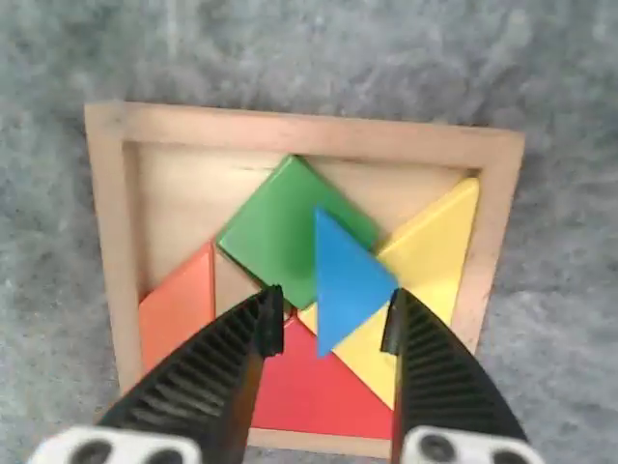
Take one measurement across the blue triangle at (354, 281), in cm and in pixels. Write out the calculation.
Physical size ≈ 2.4 cm
Opposite edges: (316, 282), (397, 281)
Apparent size = √((397 − 316)² + (282 − 281)²) = 81 px
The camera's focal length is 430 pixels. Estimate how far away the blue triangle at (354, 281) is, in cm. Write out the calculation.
Distance = focal length × physical size / apparent size = 430 × 2.4 / 81 = 12.7 cm
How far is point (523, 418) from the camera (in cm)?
16.4
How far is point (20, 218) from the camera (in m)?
0.143
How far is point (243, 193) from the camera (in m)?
0.135
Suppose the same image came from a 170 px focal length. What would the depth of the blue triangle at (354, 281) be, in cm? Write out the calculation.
Distance = focal length × physical size / apparent size = 170 × 2.4 / 81 = 5.0 cm
